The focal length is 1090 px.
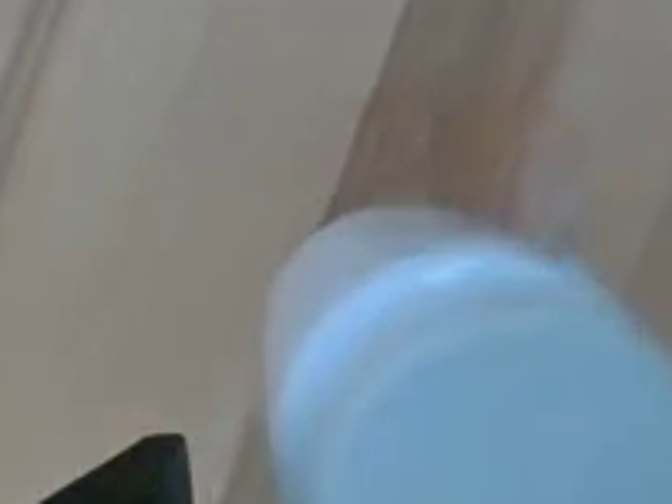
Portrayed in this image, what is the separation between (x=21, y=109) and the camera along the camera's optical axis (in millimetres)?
149

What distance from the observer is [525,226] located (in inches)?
6.18

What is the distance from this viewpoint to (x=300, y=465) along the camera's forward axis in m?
0.091

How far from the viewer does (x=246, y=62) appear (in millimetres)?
151

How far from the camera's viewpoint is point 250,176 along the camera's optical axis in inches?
6.01

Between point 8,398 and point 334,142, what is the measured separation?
0.058 m

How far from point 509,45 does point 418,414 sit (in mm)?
81

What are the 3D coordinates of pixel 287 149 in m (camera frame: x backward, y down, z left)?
(-0.153, -0.014, 0.007)

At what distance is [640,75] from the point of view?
6.13 inches

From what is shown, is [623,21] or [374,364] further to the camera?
[623,21]

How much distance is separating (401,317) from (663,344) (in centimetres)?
8.0

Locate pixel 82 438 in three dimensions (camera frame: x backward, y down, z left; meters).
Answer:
(-0.156, 0.027, 0.036)

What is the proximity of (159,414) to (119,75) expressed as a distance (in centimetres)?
4.8

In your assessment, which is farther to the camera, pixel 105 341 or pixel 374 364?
pixel 105 341

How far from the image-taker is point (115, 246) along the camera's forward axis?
15.2cm

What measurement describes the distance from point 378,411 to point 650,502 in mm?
24

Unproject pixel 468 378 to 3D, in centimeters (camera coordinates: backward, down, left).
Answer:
(-8.7, 1.0, -1.1)

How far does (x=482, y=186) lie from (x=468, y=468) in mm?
75

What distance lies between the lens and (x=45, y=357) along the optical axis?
0.153 m

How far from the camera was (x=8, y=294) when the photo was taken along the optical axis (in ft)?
0.498
